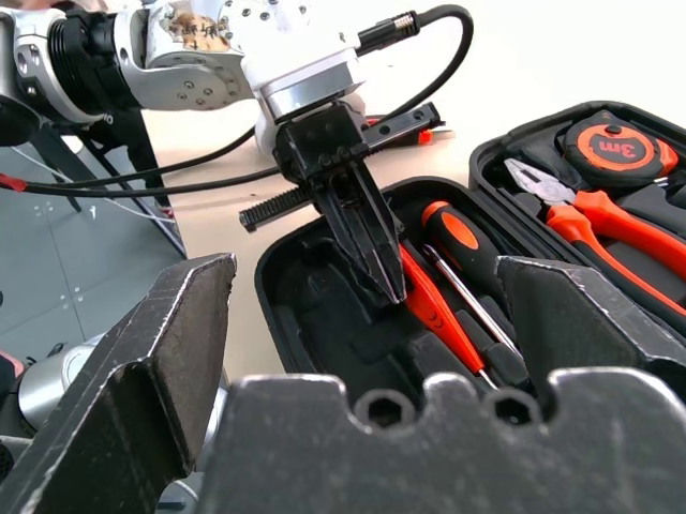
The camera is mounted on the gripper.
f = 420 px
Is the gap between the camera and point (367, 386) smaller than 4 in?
Nope.
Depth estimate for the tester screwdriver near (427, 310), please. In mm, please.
215
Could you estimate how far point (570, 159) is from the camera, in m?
0.270
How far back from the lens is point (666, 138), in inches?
10.9
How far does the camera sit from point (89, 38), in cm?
24.5
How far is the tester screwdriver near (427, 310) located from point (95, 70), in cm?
23.5
